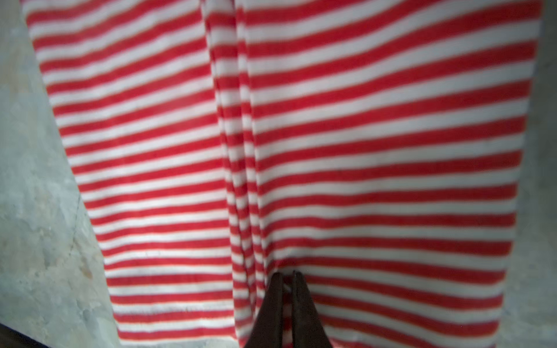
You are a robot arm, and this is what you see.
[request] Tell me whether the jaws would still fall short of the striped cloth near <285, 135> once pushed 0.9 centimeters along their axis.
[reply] yes
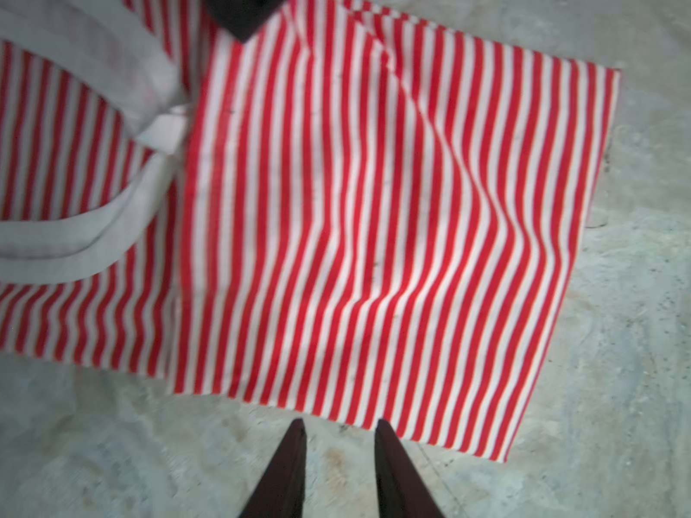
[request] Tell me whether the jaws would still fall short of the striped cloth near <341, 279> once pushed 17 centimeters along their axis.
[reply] no
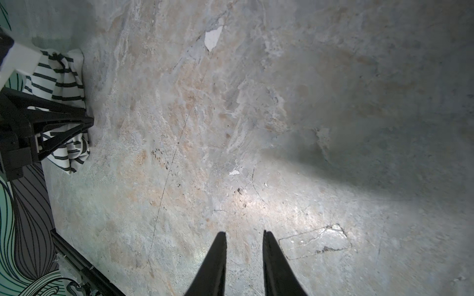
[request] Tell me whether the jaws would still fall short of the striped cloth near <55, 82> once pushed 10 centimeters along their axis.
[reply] yes
